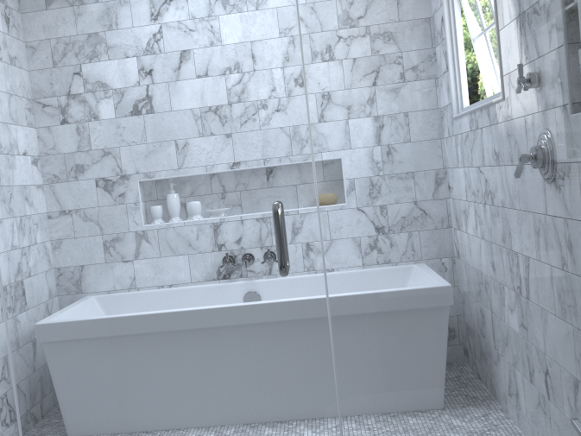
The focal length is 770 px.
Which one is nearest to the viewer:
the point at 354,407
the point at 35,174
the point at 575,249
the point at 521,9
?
the point at 575,249

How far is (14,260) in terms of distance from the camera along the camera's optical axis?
5466 millimetres

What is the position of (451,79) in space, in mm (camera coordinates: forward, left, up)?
(6170, -1264, 1086)

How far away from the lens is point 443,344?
16.9 ft

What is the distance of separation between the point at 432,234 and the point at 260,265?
1.38m

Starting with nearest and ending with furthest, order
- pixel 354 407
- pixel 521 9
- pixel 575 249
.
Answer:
pixel 575 249, pixel 354 407, pixel 521 9

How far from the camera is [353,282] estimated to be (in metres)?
5.82

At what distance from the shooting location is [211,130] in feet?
20.3

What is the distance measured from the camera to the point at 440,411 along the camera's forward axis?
5007mm

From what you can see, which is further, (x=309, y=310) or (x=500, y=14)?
(x=500, y=14)

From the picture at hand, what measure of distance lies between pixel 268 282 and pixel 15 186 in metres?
2.08

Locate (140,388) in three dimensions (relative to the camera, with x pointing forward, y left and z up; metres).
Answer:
(4.87, 0.97, -1.11)

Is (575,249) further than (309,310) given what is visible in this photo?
No

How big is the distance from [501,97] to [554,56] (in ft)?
1.54

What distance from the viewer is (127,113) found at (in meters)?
6.26

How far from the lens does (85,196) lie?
6.05 metres

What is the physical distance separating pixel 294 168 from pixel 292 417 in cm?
215

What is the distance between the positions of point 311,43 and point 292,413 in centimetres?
317

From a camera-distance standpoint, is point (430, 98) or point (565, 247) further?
point (430, 98)

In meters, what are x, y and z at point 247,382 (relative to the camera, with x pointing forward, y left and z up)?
(4.86, 0.28, -1.05)

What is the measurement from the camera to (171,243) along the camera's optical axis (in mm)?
5886

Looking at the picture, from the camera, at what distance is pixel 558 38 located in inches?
197

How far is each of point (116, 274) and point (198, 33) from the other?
218 centimetres
